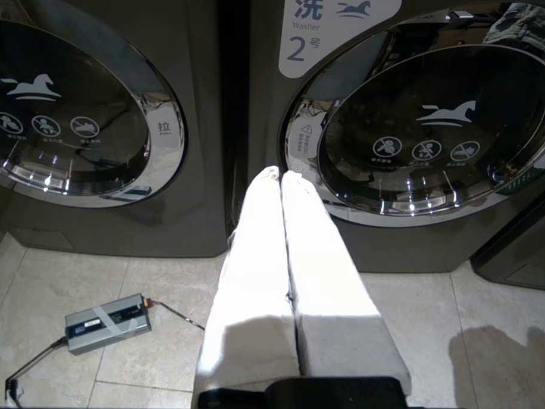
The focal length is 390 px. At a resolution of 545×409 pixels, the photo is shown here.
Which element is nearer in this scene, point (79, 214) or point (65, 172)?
point (65, 172)

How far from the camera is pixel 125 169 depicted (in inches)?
32.76

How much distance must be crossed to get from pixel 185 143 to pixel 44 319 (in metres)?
0.72

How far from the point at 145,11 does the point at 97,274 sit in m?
0.86

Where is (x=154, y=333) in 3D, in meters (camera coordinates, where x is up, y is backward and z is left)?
(-0.361, -1.065, 0.332)

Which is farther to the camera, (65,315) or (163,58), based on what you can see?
(65,315)

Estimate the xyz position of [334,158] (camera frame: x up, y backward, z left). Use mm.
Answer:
(92, -792, -121)

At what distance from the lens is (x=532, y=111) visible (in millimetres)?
691

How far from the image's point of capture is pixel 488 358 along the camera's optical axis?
1.10 metres

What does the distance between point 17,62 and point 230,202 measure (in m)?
0.56

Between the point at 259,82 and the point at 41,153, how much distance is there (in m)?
0.49

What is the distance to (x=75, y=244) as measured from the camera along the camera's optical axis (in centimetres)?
111.8

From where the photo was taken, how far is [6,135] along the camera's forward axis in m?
0.75

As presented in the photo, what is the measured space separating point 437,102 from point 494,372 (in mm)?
806

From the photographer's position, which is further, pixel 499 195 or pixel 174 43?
pixel 499 195

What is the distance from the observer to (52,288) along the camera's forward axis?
111.9 cm

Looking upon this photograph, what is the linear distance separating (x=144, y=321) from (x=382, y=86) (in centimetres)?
83.3

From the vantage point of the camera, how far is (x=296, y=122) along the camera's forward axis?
702mm

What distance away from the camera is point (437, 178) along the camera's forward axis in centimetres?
84.0

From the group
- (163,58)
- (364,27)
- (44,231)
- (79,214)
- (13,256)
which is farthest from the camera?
(13,256)

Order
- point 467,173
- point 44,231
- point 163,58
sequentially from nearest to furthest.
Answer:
point 163,58 → point 467,173 → point 44,231

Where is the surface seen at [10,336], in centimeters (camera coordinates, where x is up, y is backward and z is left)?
(-37.0, -103.0, 73.4)

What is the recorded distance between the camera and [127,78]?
0.63 metres
